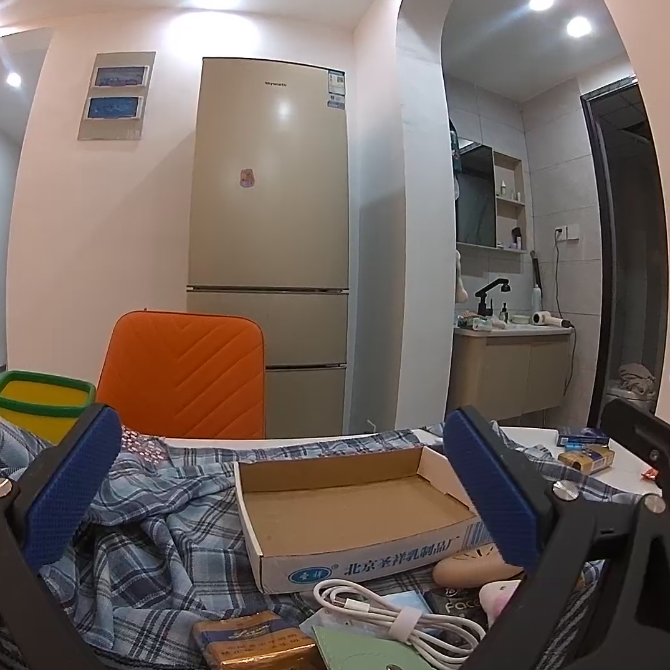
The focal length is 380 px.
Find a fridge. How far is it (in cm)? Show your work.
Pixel: (268, 252)
Edge pixels: (189, 246), (348, 250)
Size in the image = √((348 - 189)² + (250 - 246)²) = 159 px
Real size ≈ 51.1 cm
Depth = focal length · real size / size in the image = 380 · 51.1 / 159 = 122.1 cm
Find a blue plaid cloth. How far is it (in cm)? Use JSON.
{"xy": [154, 561], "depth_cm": 25.0}
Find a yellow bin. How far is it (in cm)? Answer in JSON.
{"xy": [37, 392], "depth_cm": 43.9}
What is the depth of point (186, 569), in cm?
23.9
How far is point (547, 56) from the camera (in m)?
1.466
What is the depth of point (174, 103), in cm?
162.2
